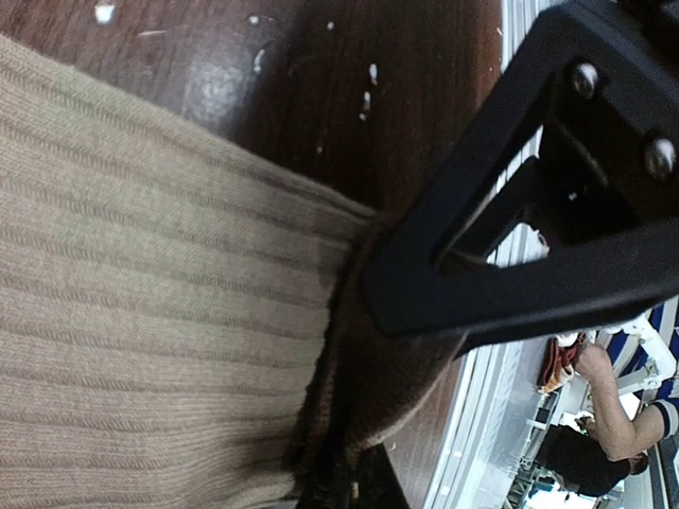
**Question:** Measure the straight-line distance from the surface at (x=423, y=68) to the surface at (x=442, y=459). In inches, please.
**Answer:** Roughly 7.8in in a straight line.

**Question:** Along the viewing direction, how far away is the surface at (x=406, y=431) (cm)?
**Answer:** I'd say 13.5cm.

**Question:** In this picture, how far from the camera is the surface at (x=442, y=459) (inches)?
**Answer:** I'd estimate 7.2in.

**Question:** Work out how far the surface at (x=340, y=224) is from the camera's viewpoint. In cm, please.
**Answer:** Depth: 8.1cm.

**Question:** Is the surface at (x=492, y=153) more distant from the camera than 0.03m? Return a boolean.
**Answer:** True

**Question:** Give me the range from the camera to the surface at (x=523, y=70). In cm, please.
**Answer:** Close to 5.8cm.

